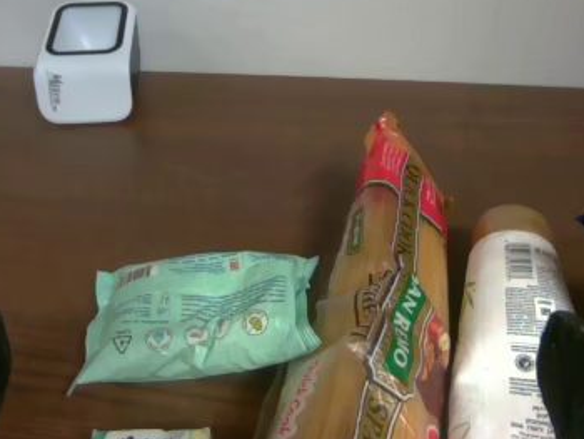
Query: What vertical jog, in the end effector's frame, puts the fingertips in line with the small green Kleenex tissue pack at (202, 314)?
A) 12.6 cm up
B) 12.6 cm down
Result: B
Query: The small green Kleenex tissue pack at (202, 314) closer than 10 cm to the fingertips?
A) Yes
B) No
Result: B
